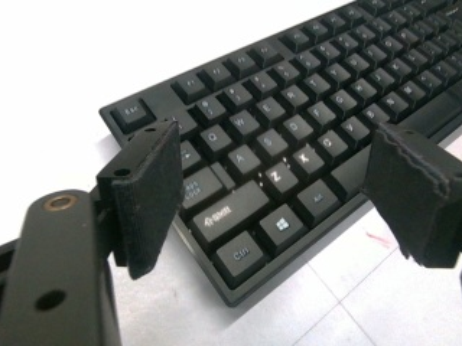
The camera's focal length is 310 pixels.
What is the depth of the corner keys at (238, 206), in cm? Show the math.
True size ≈ 3.6 cm
Endpoints: (198, 233), (262, 192)
Size in the image = √((262 - 198)² + (233 - 192)²) = 76 px
Depth = focal length · true size / size in the image = 310 · 3.6 / 76 = 14.7 cm
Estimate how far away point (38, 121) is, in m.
0.184
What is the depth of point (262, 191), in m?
0.154
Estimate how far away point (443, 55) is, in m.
0.228
